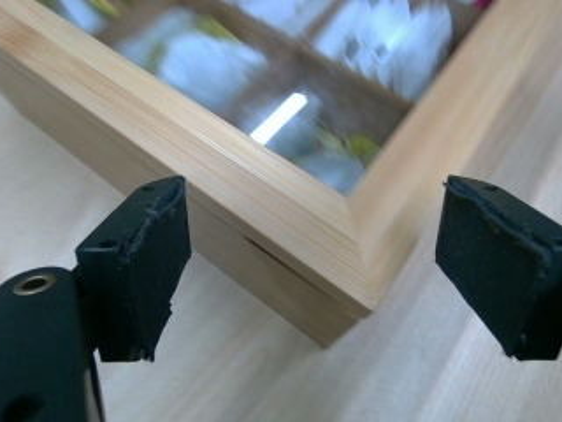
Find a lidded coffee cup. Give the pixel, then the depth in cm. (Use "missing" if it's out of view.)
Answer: missing
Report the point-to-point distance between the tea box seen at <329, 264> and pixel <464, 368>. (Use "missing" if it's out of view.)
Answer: 11.3 centimetres
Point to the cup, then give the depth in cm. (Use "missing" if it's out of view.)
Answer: missing
